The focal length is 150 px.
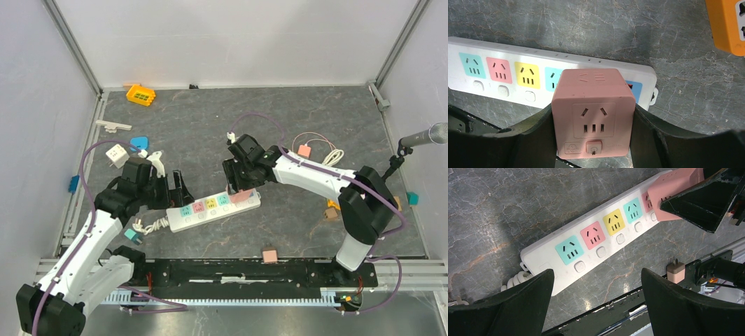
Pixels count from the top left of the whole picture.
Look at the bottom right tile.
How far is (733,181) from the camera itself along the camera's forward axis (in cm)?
14.9

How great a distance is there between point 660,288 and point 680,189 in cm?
15.9

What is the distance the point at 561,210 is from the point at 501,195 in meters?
0.079

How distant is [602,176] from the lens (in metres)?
0.247

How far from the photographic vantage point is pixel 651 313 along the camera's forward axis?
0.121 meters

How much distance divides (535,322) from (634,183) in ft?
0.890

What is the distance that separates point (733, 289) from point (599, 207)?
2.328ft

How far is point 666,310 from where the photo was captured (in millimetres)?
94

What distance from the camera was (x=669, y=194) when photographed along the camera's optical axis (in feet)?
0.689

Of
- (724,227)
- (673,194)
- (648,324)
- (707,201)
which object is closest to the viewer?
(707,201)

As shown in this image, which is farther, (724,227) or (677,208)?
(724,227)

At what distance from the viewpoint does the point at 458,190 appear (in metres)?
0.171

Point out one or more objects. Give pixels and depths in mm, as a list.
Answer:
- grey table [500, 210]: 194 mm

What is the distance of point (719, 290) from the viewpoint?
0.552 meters

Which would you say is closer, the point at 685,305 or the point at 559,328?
the point at 685,305

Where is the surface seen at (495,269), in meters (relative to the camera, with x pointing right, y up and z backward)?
(-0.143, -0.023, -0.207)

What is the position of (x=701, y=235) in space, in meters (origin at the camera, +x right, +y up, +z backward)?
(0.290, 0.048, -0.425)

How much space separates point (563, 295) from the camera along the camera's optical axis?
0.266 m
